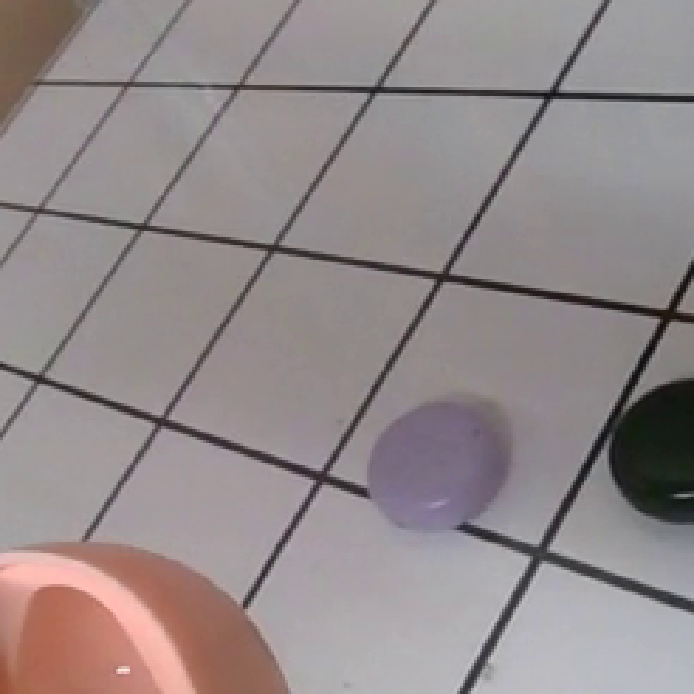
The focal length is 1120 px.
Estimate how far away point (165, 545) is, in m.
0.469
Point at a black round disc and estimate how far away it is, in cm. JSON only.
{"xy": [689, 449], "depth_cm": 34.4}
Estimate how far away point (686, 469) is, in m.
0.341
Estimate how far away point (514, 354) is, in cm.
42.2
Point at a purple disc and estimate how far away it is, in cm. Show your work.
Location: (441, 455)
Endpoints: (370, 465), (506, 465)
Apparent size = 506 - 370 = 136 px
Real size: about 4.9 cm
Distance = focal length * real size / apparent size = 1120 * 4.9 / 136 = 40.4 cm
